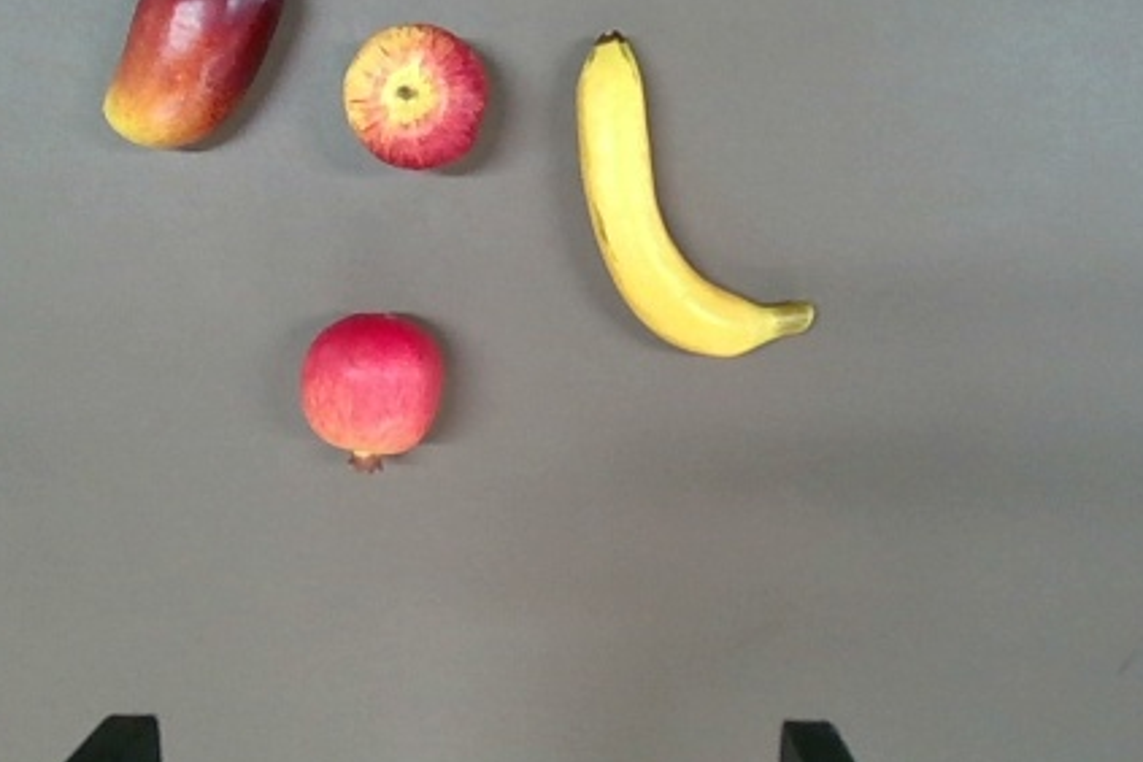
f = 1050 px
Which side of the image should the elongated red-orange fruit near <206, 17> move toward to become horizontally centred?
right
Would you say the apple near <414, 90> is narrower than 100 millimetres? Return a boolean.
true
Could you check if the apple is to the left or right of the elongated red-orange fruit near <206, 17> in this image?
right
